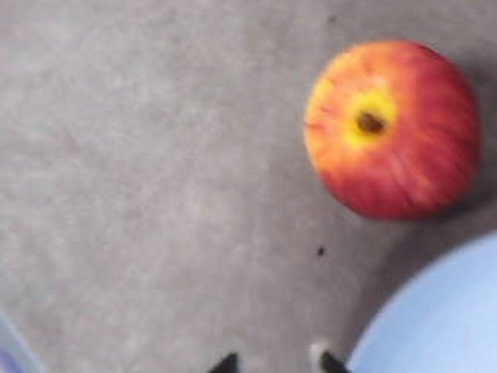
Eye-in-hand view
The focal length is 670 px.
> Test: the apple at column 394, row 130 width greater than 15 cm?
no
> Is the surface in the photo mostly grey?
Yes, the surface is mostly a greyish colour.
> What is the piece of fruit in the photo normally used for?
It is normally eaten, either raw or cooked in dishes such as pies.
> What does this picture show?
A red and yellow apple sits on a grey surface, with part of a smooth, pale blue rounded object at the lower right and the tips of a gripper at the bottom edge.
